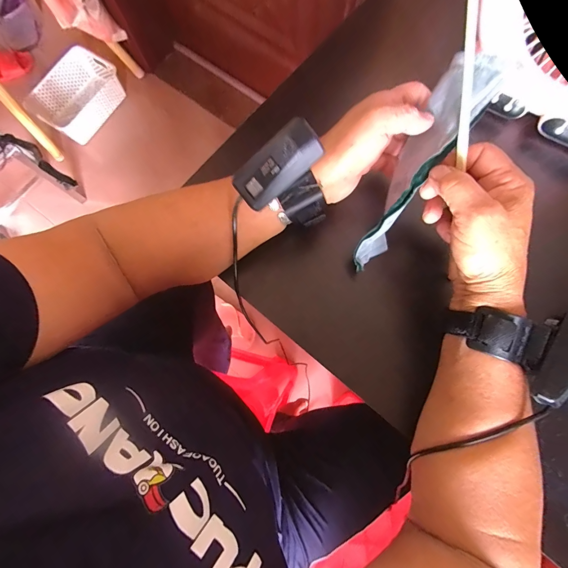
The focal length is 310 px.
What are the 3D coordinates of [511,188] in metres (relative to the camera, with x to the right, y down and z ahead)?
(0.168, -0.071, 0.230)

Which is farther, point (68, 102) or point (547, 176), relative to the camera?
point (68, 102)

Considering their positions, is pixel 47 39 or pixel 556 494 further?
pixel 47 39

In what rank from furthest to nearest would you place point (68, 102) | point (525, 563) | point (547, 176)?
point (68, 102) > point (547, 176) > point (525, 563)

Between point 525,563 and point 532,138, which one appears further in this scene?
point 532,138

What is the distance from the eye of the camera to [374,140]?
24.6cm

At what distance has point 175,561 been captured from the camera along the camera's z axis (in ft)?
0.575

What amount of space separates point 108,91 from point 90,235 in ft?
4.366

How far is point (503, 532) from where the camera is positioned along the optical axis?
21.4cm

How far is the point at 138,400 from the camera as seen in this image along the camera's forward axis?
232mm

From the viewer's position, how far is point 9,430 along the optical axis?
160 millimetres

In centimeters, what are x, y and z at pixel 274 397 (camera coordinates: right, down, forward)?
(-2.2, 25.4, 70.0)

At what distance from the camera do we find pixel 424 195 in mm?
270

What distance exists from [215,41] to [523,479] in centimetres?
147.6

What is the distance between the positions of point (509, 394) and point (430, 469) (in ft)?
0.281

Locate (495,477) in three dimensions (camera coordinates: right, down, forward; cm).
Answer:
(15.0, 13.7, 22.1)

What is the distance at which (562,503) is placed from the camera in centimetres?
28.4

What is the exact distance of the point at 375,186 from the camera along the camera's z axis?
0.339m

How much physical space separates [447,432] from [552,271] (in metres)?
0.313

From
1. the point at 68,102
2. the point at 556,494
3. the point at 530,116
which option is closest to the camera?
the point at 556,494

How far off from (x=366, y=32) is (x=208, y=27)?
0.985 m

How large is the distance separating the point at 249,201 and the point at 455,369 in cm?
21.3

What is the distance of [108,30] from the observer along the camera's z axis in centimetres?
108.9
